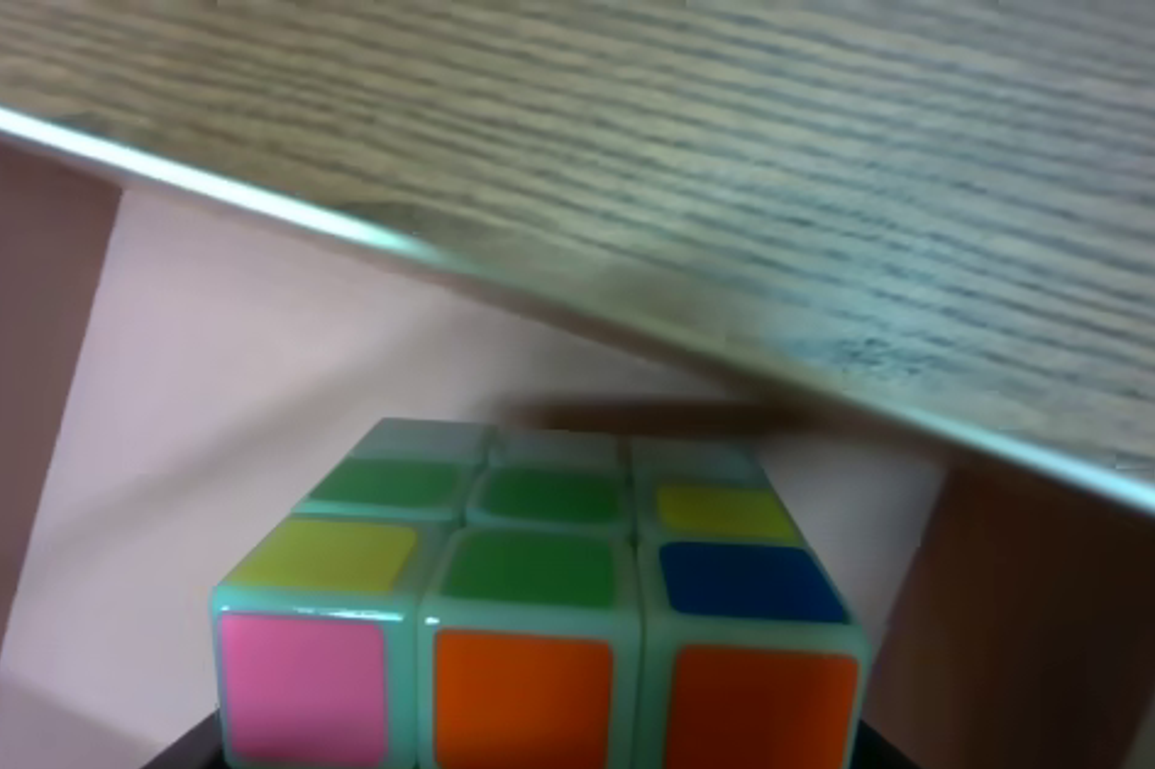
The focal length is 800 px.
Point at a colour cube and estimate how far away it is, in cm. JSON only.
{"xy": [533, 594], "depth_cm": 6.7}
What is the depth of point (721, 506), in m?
0.087
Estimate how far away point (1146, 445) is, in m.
0.143
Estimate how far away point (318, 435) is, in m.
0.176
